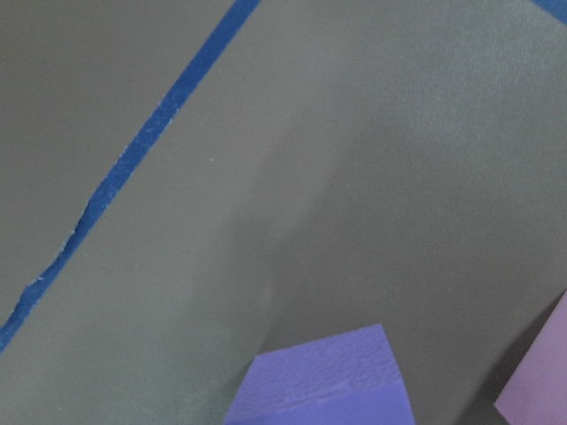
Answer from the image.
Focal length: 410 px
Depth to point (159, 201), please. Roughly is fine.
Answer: That's 20 cm.
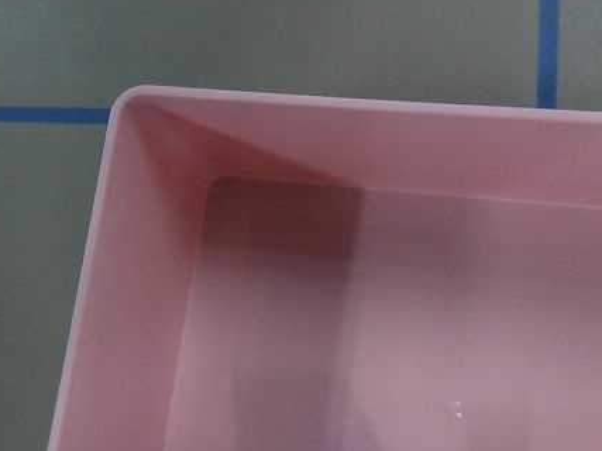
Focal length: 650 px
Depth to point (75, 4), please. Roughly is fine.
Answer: That's 43 cm.
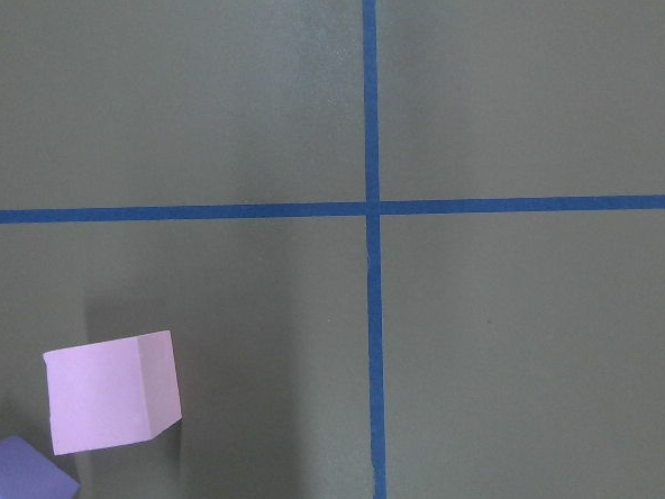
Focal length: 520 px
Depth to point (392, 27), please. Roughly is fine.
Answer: That's 39 cm.
